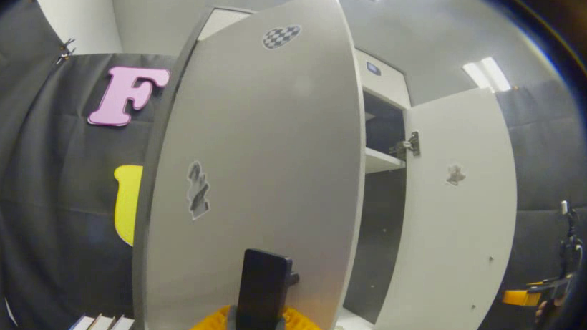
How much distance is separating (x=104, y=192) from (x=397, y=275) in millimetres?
912

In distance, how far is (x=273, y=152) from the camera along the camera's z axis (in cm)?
17.4

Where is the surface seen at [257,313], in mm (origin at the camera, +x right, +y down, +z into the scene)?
(-17, 97, 105)

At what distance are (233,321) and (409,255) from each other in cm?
50.5

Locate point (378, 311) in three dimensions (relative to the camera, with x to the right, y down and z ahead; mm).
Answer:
(255, 422, 469)

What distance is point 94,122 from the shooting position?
23.30 inches

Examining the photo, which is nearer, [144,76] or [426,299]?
[426,299]

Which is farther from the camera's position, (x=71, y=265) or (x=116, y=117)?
(x=116, y=117)

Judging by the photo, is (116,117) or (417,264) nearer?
(417,264)

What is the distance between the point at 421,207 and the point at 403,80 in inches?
16.97

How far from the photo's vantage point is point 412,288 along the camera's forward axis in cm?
41.6

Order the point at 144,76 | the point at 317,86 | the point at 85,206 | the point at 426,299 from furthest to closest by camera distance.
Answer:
the point at 144,76, the point at 85,206, the point at 426,299, the point at 317,86

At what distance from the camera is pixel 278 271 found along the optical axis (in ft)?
0.369

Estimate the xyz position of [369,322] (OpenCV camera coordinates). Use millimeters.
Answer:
(243, 473, 471)

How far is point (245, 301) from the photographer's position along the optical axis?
11.1 cm

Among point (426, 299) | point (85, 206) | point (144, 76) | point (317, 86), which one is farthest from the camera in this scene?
point (144, 76)

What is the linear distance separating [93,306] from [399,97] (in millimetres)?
1244

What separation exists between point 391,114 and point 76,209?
41.35 inches

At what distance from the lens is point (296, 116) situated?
0.584 feet

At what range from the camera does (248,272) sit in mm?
117

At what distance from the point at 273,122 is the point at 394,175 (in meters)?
0.508

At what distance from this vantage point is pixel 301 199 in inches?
6.10

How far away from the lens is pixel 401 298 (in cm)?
42.6
